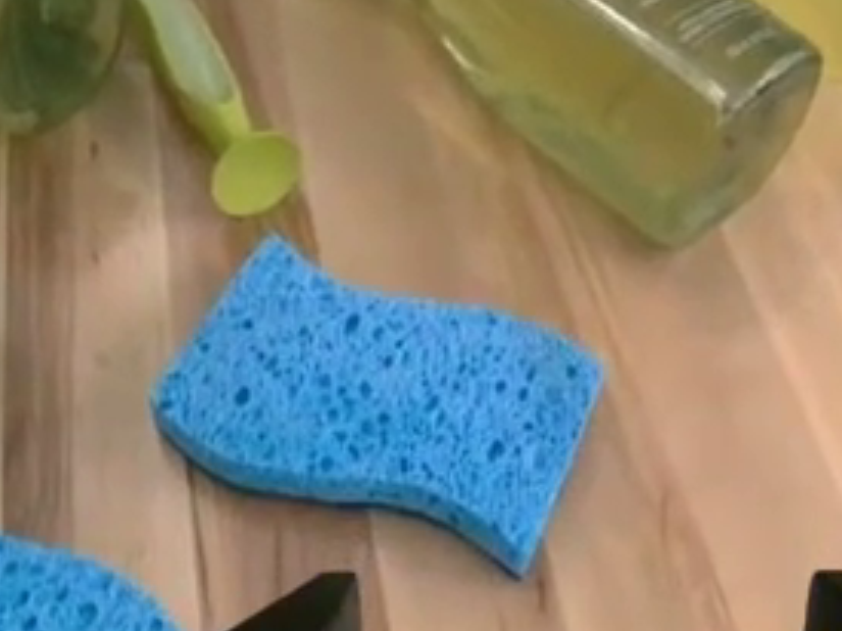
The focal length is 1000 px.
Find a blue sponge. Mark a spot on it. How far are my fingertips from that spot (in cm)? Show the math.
Where the fingertips would meet: at (602, 606), depth ≈ 10.9 cm
Blue sponge: at (347, 393), depth ≈ 25.8 cm
Ahead = object depth - fingertip depth = 25.8 - 10.9 = 14.9 cm
Right of the fingertips ≈ -5.1 cm
Down from the fingertips ≈ -3.0 cm
Straight-line distance = √(ahead² + right² + down²) = √(14.9² + (-5.1)² + (-3.0)²) = 16.0 cm
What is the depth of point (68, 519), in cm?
24.5
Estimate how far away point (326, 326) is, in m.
0.268
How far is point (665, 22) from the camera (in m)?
0.285
